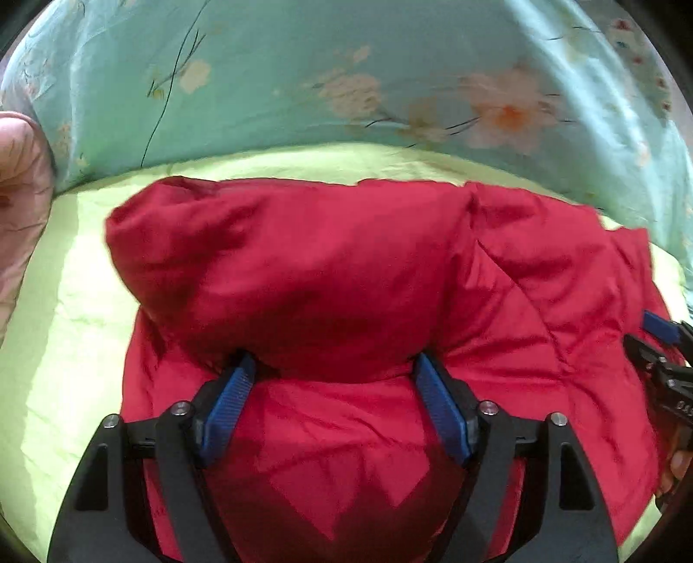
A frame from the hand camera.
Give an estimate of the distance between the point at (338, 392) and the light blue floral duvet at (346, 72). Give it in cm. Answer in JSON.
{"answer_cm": 22.3}
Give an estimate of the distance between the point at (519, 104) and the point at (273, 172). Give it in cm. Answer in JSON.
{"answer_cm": 24.0}
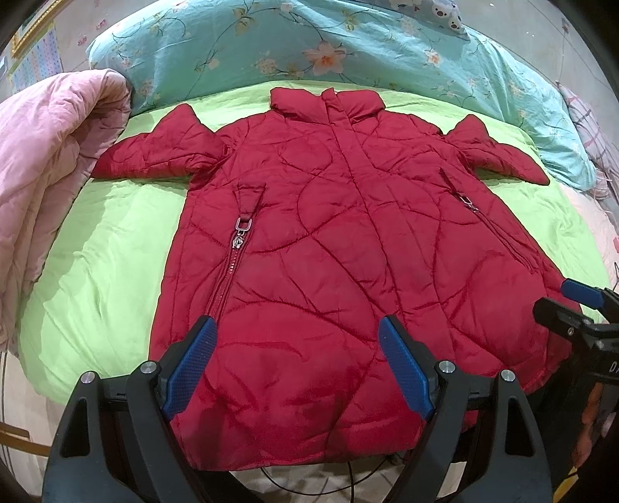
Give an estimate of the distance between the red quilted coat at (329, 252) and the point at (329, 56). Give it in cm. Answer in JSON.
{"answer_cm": 53.3}
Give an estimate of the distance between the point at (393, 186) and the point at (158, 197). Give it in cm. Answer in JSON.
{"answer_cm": 37.5}
